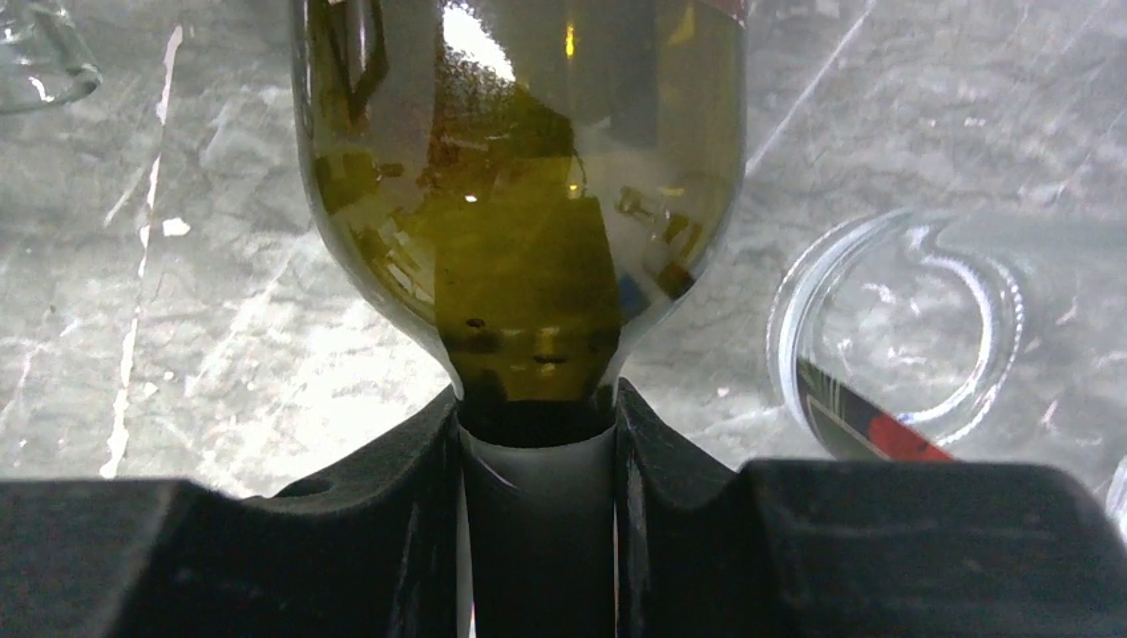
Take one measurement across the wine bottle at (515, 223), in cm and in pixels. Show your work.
Physical span ≈ 6.1 cm
Edge pixels: (318, 223), (722, 223)
Span in pixels = 722 - 318 = 404 px
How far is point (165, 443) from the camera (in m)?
0.211
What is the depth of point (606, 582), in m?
0.110
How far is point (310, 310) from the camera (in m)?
0.203
